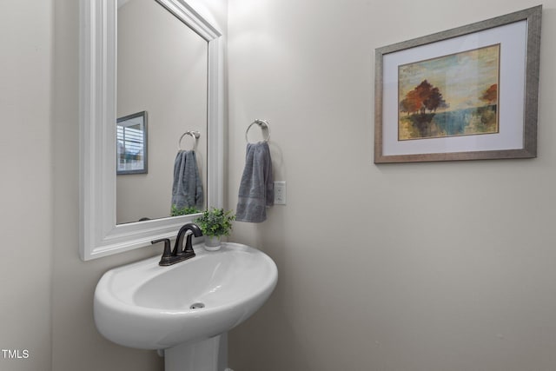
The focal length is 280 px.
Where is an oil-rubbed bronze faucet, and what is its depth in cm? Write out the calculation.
Pixel: (179, 245)
Edges: (158, 264), (198, 226)
Size in the image = sqrt((198 - 158)^2 + (264 - 226)^2) = 55 px
Physical size ≈ 18.4 cm
Distance from the camera = focal length * physical size / size in the image = 280 * 18.4 / 55 = 93.7 cm
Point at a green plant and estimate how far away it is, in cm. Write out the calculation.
Pixel: (215, 221)
Edges: (195, 221), (234, 219)
Size in the image = sqrt((234 - 195)^2 + (221 - 219)^2) = 39 px
Physical size ≈ 14.9 cm
Distance from the camera = focal length * physical size / size in the image = 280 * 14.9 / 39 = 107.0 cm
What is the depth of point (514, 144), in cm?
76.4
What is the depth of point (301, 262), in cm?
107.9
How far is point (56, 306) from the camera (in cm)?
73.1
